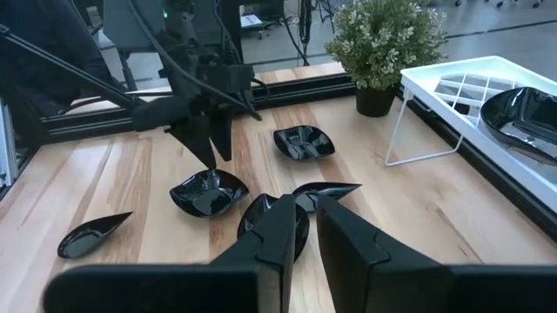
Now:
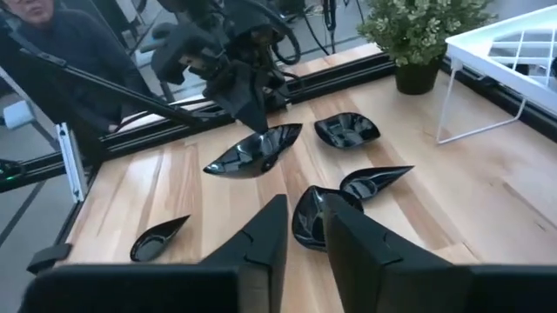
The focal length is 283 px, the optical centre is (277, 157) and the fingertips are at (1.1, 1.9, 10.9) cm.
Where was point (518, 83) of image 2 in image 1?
[454, 119]
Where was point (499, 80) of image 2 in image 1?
[440, 114]
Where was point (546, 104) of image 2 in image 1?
[475, 142]
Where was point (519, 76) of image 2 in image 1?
[456, 113]
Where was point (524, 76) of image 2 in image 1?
[460, 115]
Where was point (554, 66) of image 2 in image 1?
[483, 109]
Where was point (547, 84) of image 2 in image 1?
[477, 125]
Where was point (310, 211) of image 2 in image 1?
[258, 219]
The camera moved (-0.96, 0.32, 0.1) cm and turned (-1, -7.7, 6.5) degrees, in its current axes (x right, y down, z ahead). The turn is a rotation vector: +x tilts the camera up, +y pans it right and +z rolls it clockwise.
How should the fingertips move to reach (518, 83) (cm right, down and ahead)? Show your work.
Match in image 1: (454, 119)
Lens distortion: small, but the parallax is too slight for a reliable depth
Estimated depth ≈ 24.5 cm
Right of the camera ≈ 21.2 cm
Down from the camera ≈ -6.5 cm
Offset = (right, down, depth) − fingertips = (21.2, -6.5, 24.5) − (1.1, 1.9, 10.9) = (20.1, -8.4, 13.6) cm
Between the fingers? no
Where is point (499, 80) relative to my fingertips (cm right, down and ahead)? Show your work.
Match in image 1: (440, 114)
Lens distortion: small, but the parallax is too slight for a reliable depth
Estimated depth ≈ 26.4 cm
Right of the camera ≈ 21.0 cm
Down from the camera ≈ -7.3 cm
Offset = (right, down, depth) − fingertips = (21.0, -7.3, 26.4) − (1.1, 1.9, 10.9) = (19.9, -9.2, 15.5) cm
Between the fingers? no
